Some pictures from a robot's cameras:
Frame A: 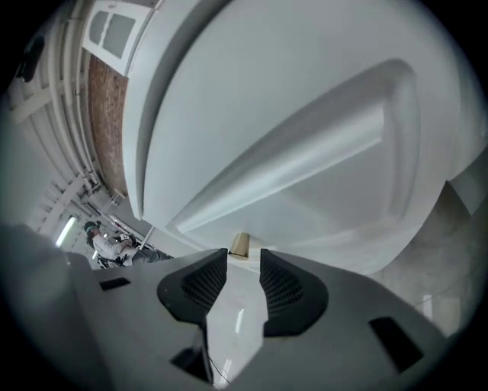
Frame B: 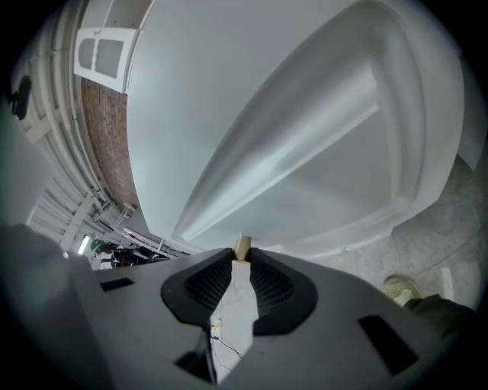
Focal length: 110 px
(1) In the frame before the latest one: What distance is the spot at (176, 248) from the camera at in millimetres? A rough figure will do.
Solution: 729 mm.
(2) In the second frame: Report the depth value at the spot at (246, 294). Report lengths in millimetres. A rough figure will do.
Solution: 772 mm.
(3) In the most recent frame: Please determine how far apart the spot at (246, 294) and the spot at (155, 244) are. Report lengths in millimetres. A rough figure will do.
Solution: 1764 mm.
